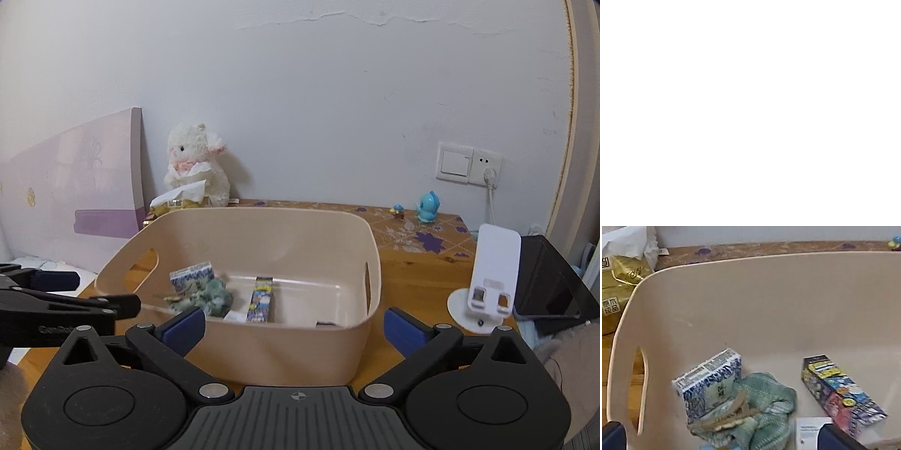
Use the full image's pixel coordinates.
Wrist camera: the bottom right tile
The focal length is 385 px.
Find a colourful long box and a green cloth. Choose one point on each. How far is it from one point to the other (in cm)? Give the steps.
Colourful long box: at (843, 398), depth ≈ 28.6 cm
Green cloth: at (764, 413), depth ≈ 28.7 cm
Offset across the image ≈ 6.3 cm
Depth offset = 28.7 - 28.6 = 0.1 cm
Distance = √(offset across the image² + depth offset²) = √(6.3² + 0.1²) = 6.3 cm
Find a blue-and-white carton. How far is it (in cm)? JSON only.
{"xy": [710, 385], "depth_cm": 30.9}
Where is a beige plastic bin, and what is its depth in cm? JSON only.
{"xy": [825, 290], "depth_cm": 33.8}
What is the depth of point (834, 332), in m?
0.361
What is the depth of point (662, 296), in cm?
31.5
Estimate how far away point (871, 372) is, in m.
0.360
